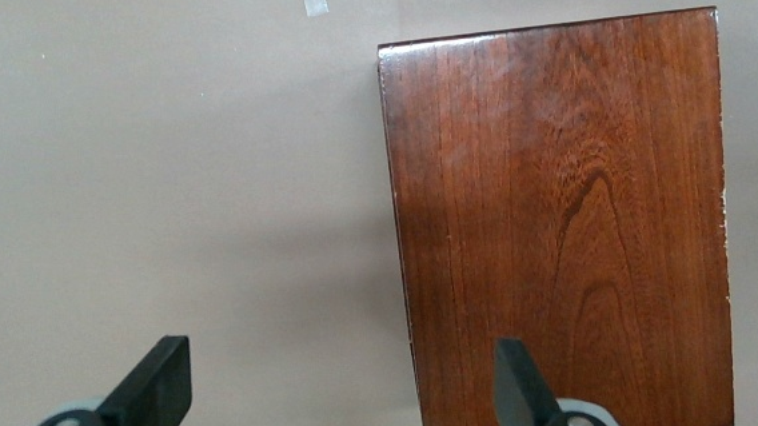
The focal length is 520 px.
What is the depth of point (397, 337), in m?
0.630
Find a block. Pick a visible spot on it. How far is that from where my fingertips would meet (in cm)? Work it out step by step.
Where the fingertips would meet: at (343, 351), depth: about 16.4 cm
Block: at (554, 150), depth: about 39.2 cm
Ahead = object depth - fingertip depth = 39.2 - 16.4 = 22.8 cm
Right of the fingertips: about 14.5 cm
Down from the fingertips: about -6.6 cm
Distance = sqrt(ahead^2 + right^2 + down^2) = sqrt(22.8^2 + 14.5^2 + (-6.6)^2) = 27.8 cm
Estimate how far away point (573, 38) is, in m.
0.383
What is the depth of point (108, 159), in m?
0.599
